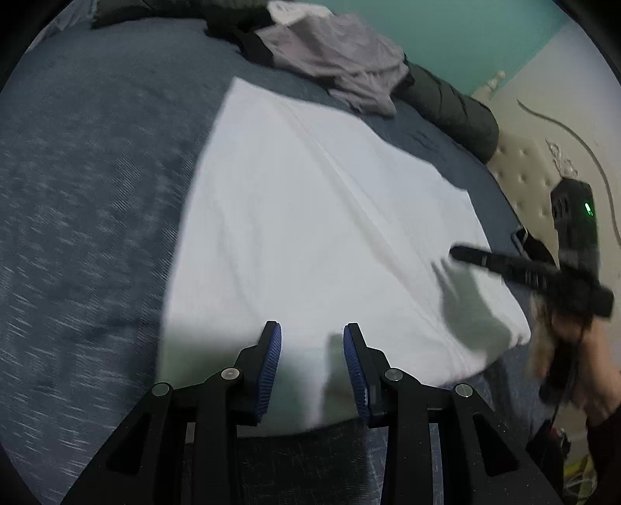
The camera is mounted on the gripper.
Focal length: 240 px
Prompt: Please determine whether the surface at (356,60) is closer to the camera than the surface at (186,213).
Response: no

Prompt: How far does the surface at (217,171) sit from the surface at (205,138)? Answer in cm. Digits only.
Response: 4

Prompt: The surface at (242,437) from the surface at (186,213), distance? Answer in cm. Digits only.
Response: 13

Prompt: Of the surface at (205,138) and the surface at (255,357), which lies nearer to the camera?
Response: surface at (255,357)

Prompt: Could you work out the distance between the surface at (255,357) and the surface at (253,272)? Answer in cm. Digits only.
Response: 6

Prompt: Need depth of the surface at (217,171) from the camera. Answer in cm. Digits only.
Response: 16

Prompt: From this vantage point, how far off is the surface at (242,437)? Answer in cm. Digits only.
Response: 9

